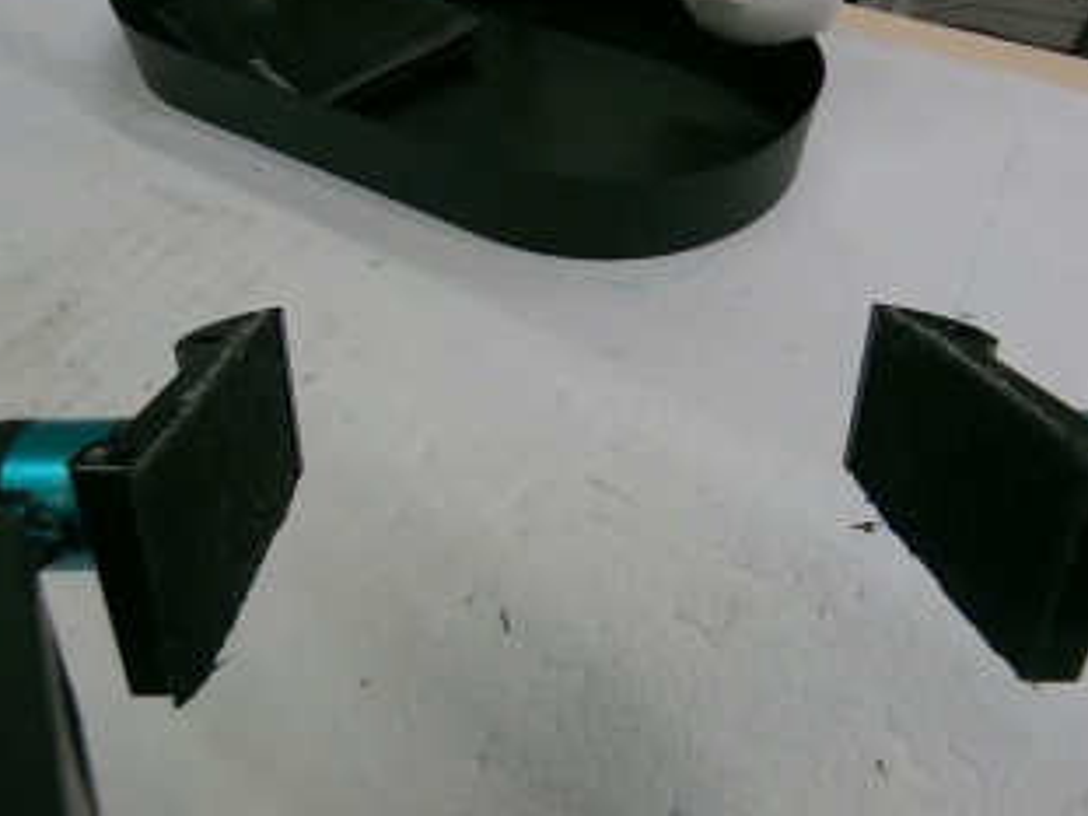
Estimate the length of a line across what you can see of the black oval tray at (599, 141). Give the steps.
Physical span ≈ 22.8 cm
Opposite edges: (201, 117), (809, 117)
Span in the image = 809 - 201 = 608 px
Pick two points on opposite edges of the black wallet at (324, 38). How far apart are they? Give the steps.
Physical span ≈ 11.8 cm
Opposite edges: (180, 38), (470, 38)
Span in the image = 470 - 180 = 290 px
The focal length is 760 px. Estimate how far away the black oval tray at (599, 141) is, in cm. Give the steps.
Distance from the camera = focal length * physical span / span in the image = 760 * 22.8 / 608 = 28.5 cm
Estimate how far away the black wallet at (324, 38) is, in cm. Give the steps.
Distance from the camera = focal length * physical span / span in the image = 760 * 11.8 / 290 = 30.9 cm
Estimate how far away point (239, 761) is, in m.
0.149
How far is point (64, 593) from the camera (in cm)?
17.2
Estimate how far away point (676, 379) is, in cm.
20.9
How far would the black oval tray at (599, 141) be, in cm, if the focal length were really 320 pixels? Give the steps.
Distance from the camera = focal length * physical span / span in the image = 320 * 22.8 / 608 = 12.0 cm
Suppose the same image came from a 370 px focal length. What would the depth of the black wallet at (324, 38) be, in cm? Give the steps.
Distance from the camera = focal length * physical span / span in the image = 370 * 11.8 / 290 = 15.1 cm
